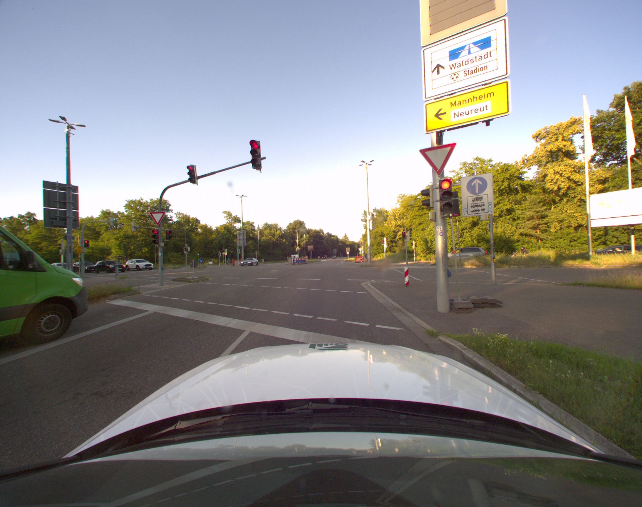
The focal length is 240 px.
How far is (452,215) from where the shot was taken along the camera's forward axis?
237 inches

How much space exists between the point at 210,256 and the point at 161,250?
1223cm

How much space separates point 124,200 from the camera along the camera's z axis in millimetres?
65152

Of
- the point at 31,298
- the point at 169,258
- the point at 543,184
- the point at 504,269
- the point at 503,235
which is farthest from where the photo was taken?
the point at 169,258

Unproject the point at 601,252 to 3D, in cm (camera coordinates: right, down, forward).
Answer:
(1819, 5, 1582)

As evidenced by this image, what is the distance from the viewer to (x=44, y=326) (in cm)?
434

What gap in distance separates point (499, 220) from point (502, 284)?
130ft

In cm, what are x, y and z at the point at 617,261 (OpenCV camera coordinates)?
(1750, 52, 1440)

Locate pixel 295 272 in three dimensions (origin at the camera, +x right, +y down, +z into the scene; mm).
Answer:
(-2466, 1642, 19943)

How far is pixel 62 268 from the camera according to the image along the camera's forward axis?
4699mm

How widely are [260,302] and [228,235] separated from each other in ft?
210

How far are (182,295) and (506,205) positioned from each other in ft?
159

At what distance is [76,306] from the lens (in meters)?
4.93

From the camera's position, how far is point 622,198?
14.9 meters

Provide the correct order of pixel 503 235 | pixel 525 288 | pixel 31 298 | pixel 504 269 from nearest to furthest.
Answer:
1. pixel 31 298
2. pixel 525 288
3. pixel 504 269
4. pixel 503 235

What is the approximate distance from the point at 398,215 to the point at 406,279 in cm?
5520

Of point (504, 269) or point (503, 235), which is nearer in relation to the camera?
point (504, 269)

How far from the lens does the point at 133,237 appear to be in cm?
6322

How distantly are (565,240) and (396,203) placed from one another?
4101 cm

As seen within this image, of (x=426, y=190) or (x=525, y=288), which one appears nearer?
(x=426, y=190)

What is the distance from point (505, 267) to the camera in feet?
53.0

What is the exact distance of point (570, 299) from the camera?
20.9 feet

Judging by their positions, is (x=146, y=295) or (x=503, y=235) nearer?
(x=146, y=295)
